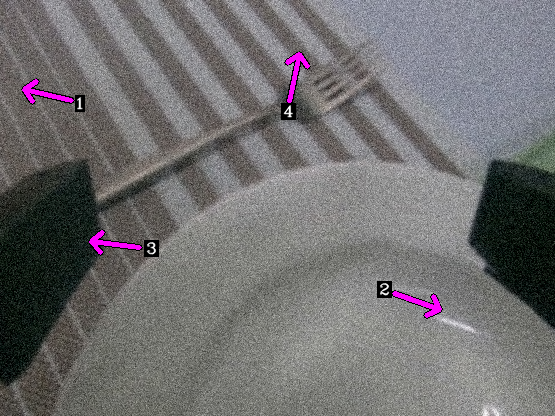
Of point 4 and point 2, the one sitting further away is point 4.
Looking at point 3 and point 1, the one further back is point 1.
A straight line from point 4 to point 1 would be 137 mm long.
